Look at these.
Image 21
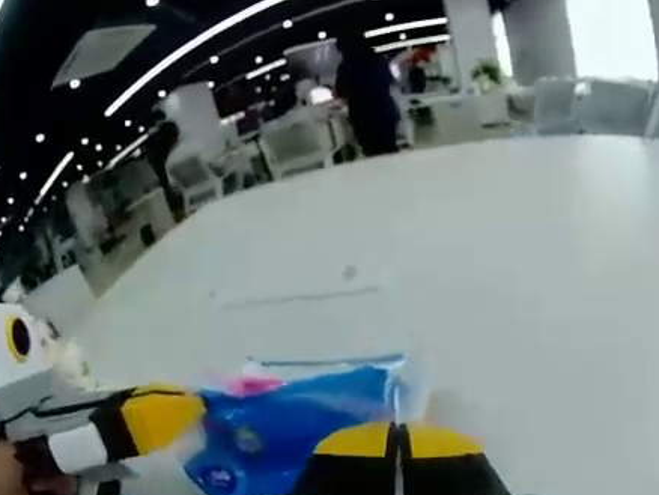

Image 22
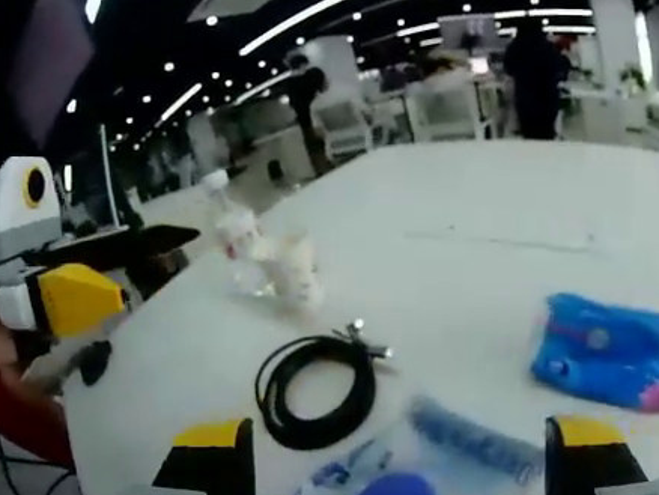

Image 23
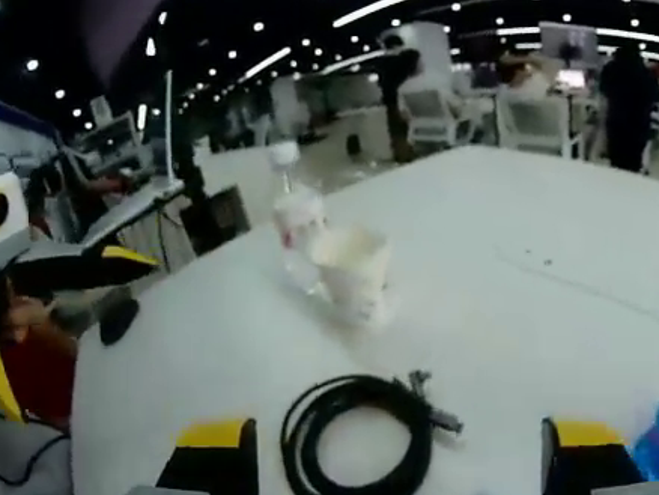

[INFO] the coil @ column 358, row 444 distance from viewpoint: 193 millimetres
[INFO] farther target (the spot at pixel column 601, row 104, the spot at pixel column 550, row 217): the spot at pixel column 601, row 104
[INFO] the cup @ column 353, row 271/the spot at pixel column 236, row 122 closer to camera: the cup @ column 353, row 271
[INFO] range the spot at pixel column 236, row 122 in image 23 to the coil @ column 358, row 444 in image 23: 5014 millimetres
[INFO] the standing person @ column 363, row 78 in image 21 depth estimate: 2114 millimetres
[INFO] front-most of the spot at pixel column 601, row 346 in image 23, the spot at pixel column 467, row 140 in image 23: the spot at pixel column 601, row 346 in image 23
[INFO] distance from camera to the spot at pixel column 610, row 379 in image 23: 159 millimetres
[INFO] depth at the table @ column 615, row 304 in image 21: 167 millimetres
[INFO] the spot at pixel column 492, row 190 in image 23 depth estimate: 556 millimetres
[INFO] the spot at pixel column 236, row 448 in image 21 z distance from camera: 137 millimetres
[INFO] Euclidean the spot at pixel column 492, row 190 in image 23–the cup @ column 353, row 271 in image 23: 431 millimetres
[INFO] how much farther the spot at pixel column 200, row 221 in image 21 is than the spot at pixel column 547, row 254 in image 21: 612 millimetres
